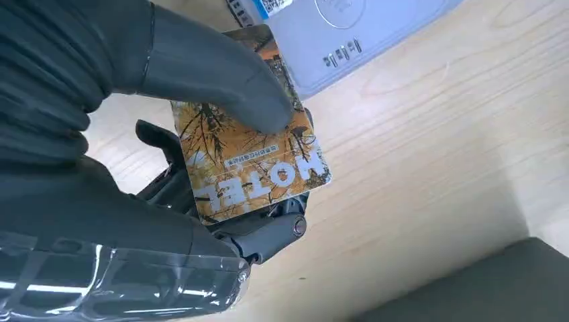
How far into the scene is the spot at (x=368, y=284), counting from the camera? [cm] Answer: 34.5 cm
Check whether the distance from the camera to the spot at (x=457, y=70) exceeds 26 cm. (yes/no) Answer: No
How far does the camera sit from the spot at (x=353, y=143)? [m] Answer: 0.229 m
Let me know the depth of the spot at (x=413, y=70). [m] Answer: 0.202 m
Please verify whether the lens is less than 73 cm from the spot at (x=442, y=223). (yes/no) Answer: Yes
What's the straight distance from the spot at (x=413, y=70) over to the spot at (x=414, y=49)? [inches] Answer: 0.6 in
